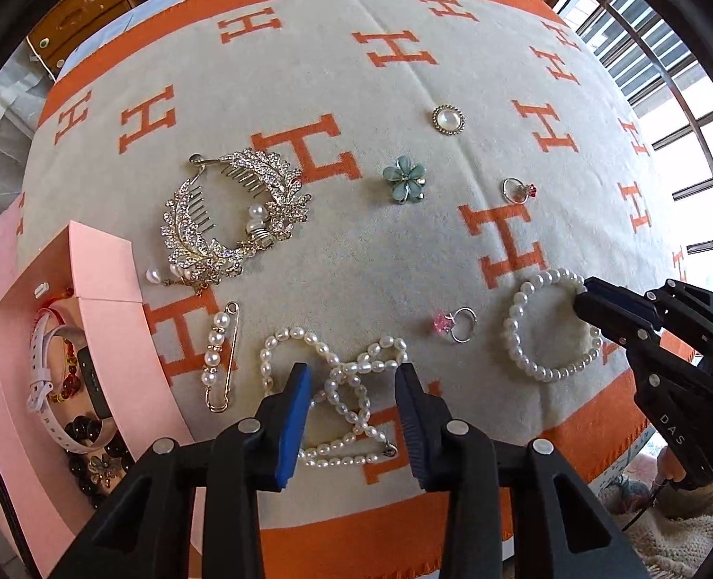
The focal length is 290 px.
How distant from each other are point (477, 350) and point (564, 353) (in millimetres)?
64

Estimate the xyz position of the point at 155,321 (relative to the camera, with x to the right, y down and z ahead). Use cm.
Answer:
(-10.2, 1.5, 12.2)

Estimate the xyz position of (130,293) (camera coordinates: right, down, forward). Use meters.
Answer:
(-0.113, 0.001, 0.114)

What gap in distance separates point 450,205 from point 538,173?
0.074 meters

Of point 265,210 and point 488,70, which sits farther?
point 488,70

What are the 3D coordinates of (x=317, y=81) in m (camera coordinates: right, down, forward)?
(-0.022, -0.123, 0.140)

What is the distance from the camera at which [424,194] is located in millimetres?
139

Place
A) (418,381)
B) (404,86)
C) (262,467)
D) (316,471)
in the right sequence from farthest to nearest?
(404,86)
(316,471)
(418,381)
(262,467)

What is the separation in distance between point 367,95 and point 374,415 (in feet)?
0.564

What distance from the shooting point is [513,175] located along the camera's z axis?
0.475ft

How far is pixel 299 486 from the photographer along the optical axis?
12.2 centimetres

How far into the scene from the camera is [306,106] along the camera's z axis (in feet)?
0.451

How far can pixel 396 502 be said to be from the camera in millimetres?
125

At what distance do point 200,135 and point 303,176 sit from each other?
69 mm

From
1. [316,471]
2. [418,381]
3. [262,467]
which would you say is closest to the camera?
[262,467]

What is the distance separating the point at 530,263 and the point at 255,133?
0.165m

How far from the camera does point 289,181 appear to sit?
0.425 ft

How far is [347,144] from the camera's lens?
137 mm

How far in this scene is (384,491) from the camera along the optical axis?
0.125 meters

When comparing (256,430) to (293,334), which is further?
(293,334)

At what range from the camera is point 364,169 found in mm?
137

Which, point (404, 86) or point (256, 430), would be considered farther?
point (404, 86)

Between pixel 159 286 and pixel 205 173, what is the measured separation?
64 millimetres
